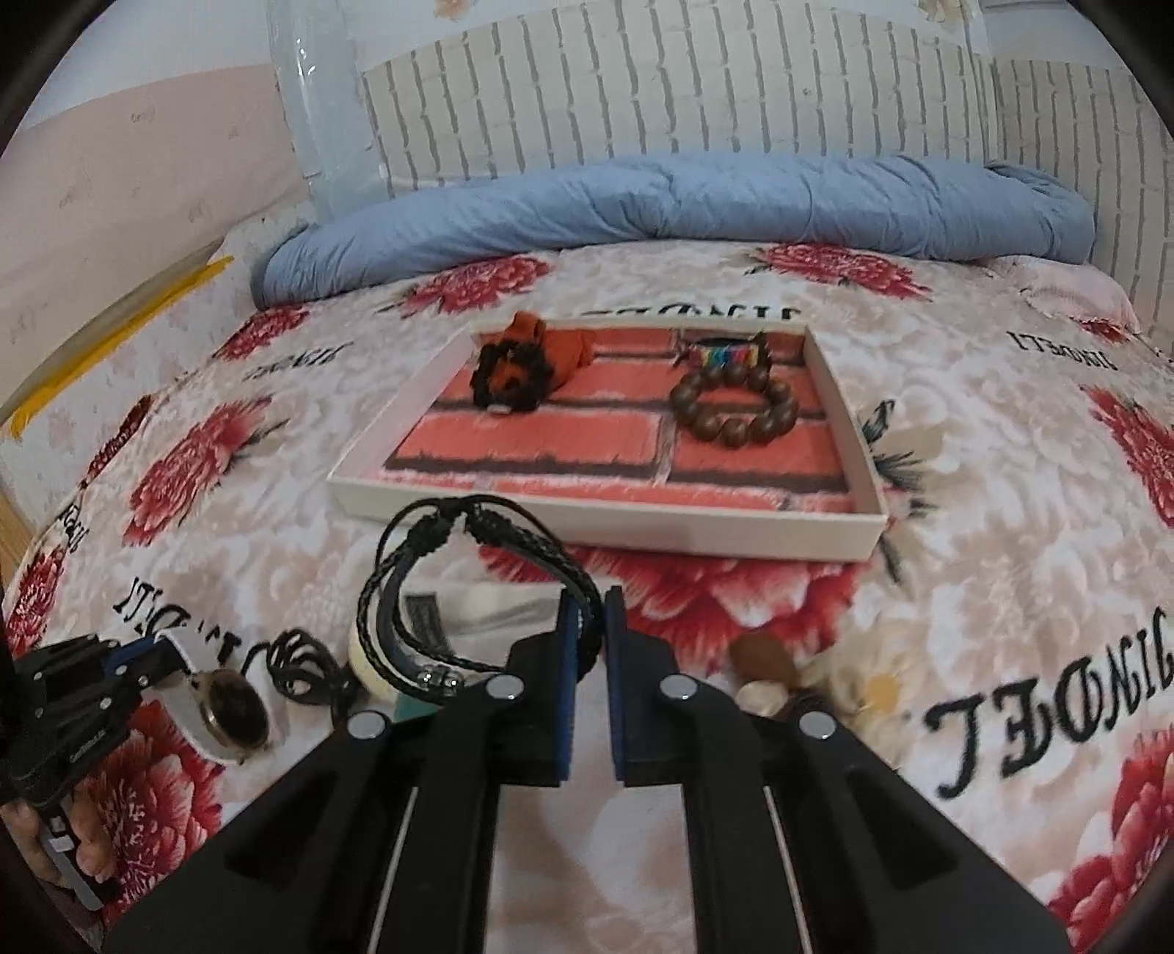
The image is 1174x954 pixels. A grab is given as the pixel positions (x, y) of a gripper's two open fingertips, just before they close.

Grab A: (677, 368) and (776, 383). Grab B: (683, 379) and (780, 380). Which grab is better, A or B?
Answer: B

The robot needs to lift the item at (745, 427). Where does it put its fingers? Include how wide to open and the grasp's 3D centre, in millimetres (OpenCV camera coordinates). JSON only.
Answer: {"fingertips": [[682, 359], [778, 376]], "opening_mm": 83, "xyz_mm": [115, -94, 350]}

